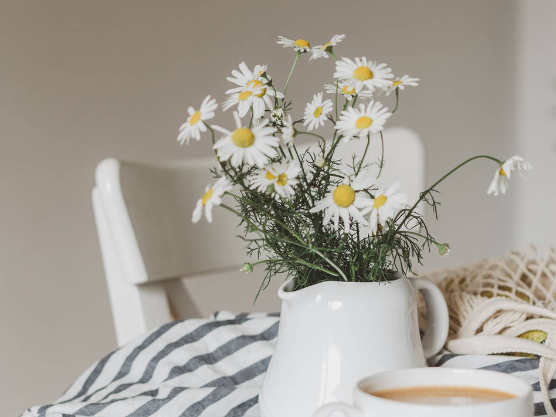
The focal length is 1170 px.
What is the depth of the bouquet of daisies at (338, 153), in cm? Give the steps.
Edges: (243, 63), (444, 255)
True size ~ 17.5 cm
Apparent size = sqrt((444 - 243)**2 + (255 - 63)**2) = 278 px
Depth = focal length * true size / apparent size = 1170 * 17.5 / 278 = 73.7 cm
